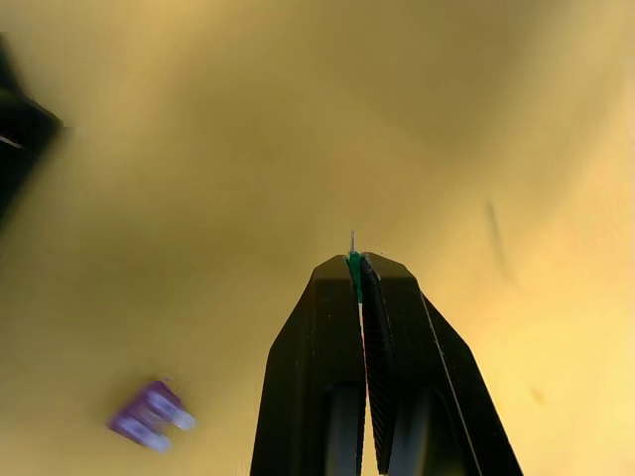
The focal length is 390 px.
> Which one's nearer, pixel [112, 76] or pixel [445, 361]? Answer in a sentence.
The nearer to the camera, of pixel [112, 76] and pixel [445, 361], is pixel [445, 361].
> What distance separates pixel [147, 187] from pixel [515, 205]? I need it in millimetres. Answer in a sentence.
The segment joining pixel [147, 187] and pixel [515, 205] has a length of 113 mm.
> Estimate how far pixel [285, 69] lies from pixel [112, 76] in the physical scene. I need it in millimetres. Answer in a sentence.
The distance from pixel [112, 76] to pixel [285, 69] is 44 mm.
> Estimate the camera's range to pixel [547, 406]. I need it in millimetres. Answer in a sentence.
The distance between the lens and pixel [547, 406] is 140 mm.
